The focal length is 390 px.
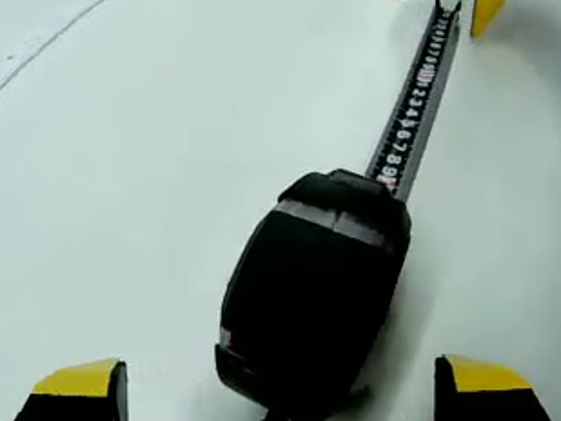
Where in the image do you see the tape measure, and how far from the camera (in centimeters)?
[316, 287], 10.0 centimeters

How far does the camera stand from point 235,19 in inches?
12.66

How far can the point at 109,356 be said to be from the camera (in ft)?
0.562

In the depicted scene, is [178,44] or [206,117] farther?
[178,44]

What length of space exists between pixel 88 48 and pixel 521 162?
1.274 feet

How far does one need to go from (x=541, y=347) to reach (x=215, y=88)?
26.6cm

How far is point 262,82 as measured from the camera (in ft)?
0.877

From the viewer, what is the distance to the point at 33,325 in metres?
0.181

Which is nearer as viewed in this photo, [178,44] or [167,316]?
[167,316]

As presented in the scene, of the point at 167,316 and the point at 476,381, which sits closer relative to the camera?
the point at 476,381

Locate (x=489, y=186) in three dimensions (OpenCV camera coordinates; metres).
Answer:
(0.123, -0.012, 0.204)

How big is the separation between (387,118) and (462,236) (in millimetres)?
93

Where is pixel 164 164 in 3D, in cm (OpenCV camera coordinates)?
(-7.3, -2.8, 23.4)

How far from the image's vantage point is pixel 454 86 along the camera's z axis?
25.1cm

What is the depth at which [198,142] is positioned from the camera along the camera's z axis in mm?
241

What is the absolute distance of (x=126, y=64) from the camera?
30.0 centimetres

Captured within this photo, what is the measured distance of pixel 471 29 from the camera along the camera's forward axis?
26.9 centimetres

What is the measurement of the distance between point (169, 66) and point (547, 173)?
0.292 m
